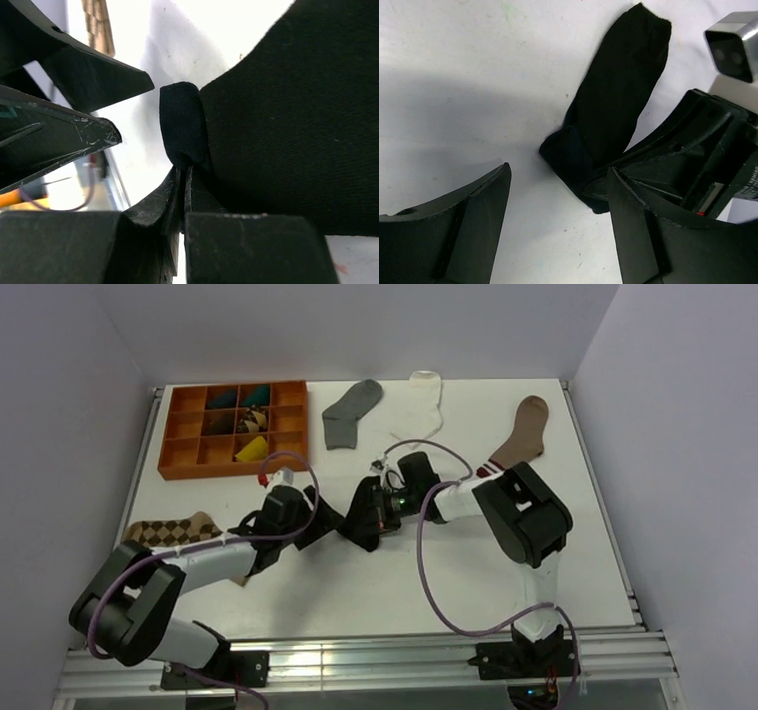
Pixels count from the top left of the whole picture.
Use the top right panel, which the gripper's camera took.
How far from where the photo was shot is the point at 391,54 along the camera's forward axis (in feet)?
0.38

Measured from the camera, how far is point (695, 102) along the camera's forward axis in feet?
0.59

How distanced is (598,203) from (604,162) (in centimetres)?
3.9

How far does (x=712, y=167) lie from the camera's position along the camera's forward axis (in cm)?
17.2

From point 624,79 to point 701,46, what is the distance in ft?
0.58

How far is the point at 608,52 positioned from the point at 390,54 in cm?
15.8

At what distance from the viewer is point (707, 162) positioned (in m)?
0.17

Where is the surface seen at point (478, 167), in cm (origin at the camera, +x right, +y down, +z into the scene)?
(-6.0, 1.6, 15.6)

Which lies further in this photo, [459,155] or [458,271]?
[459,155]

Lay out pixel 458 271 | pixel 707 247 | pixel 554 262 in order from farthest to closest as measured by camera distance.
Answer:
pixel 554 262, pixel 458 271, pixel 707 247

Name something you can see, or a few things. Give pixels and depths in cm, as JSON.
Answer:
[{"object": "black sock", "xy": [616, 106], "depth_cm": 22.5}]

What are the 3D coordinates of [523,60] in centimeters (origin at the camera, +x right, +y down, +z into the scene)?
(-3.1, -5.7, 16.0)

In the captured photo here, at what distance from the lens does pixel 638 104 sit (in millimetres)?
247

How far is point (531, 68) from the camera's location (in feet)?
0.54

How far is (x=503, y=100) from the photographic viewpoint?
0.16 meters

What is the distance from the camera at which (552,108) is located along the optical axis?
7.21 inches

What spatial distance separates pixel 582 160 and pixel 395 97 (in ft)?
0.43

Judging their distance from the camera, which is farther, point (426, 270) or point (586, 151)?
point (586, 151)
